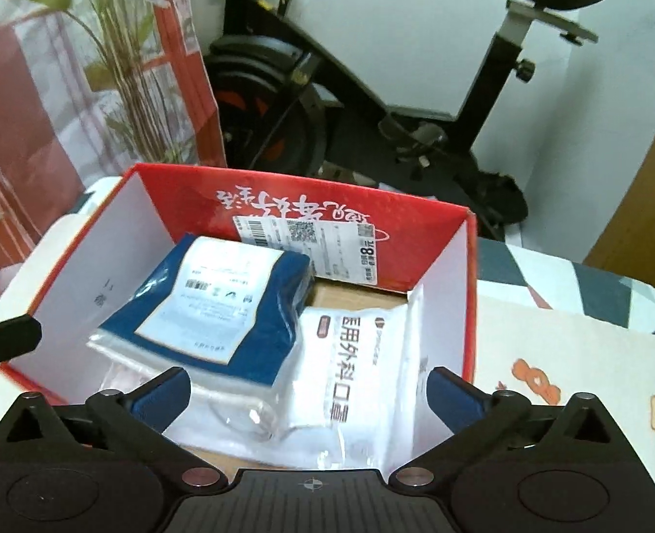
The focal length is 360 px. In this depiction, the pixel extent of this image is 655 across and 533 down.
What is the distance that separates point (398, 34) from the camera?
833 millimetres

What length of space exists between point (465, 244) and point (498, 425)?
0.592 ft

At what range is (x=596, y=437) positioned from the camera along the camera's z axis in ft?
0.219

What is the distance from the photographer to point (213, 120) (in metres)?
0.761

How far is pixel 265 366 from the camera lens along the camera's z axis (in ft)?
0.827

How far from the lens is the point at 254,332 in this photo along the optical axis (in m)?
0.279

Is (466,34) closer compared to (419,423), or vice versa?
(419,423)

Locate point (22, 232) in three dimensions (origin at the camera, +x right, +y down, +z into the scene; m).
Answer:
(-0.429, -0.054, 0.379)

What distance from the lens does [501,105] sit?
90.8 centimetres

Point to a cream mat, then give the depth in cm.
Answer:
(594,383), 28.2 cm

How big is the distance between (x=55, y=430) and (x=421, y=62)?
106.9 cm

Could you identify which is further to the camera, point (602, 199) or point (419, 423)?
point (602, 199)

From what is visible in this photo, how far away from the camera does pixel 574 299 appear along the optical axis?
34.8 centimetres

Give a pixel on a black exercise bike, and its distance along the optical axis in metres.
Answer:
(350, 91), 0.764 metres

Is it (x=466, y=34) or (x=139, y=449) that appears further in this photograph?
(x=466, y=34)

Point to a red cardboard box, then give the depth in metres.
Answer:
(180, 187), 0.304 metres

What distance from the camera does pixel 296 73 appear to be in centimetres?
72.9

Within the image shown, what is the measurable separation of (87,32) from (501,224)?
111.1 cm

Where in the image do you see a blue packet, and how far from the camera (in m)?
[219,305], 0.292 m

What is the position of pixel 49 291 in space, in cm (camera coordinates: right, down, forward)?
(-21.0, 1.6, 21.8)

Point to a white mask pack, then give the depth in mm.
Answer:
(355,373), 275 mm

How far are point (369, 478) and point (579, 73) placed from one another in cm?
102.4
